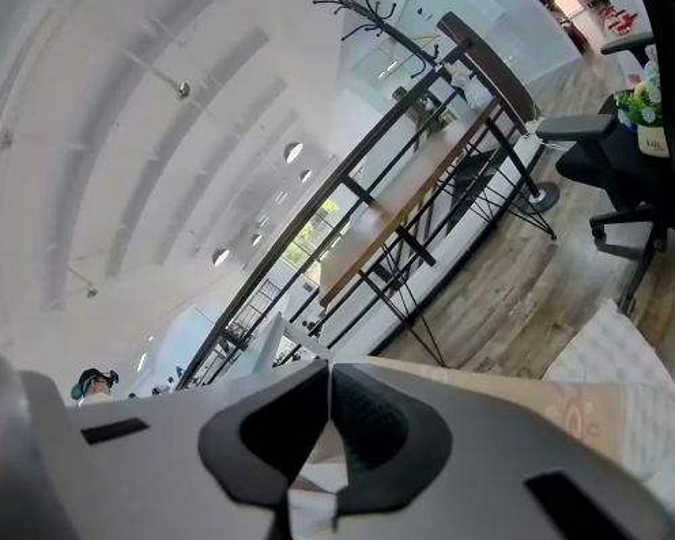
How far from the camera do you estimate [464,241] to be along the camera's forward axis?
50.70 inches

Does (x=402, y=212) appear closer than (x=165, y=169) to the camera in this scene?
Yes

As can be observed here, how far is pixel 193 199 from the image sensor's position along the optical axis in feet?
12.788

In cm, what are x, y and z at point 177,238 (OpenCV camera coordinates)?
(-388.0, -72.8, 416.8)

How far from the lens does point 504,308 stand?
884mm

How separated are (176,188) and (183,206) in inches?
22.12

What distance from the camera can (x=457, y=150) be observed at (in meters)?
0.567

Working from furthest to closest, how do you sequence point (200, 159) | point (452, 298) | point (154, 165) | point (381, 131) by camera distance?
point (200, 159)
point (154, 165)
point (452, 298)
point (381, 131)

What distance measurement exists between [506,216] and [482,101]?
0.788 meters

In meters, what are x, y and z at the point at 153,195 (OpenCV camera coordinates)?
(-3.353, -1.336, 2.806)

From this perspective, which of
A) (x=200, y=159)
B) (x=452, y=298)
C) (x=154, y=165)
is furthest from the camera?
(x=200, y=159)

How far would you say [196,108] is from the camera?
2.390m

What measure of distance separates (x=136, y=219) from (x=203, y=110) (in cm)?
231.4

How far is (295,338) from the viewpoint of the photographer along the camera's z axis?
1.137 m

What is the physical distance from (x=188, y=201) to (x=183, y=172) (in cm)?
83.9

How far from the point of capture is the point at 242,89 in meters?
2.881

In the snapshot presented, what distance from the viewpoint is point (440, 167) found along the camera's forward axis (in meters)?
0.587

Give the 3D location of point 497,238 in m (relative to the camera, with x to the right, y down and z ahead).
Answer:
(1.047, -0.193, 1.155)

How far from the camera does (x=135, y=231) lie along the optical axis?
2.868m

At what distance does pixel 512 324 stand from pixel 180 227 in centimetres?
570.9

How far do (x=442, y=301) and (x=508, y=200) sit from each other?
2.730 ft

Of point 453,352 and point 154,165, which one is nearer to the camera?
point 453,352
